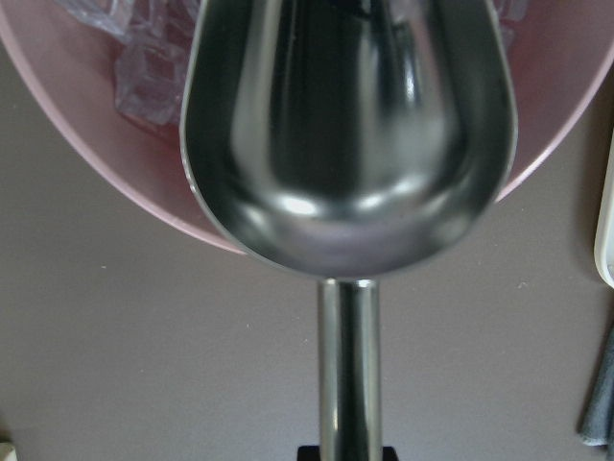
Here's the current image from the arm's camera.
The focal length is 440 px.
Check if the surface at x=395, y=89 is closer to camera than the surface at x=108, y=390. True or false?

true

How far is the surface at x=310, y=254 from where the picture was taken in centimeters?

12.8 centimeters

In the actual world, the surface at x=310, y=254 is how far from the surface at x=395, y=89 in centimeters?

5.6 centimeters

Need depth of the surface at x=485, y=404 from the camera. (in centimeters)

29.4 centimeters

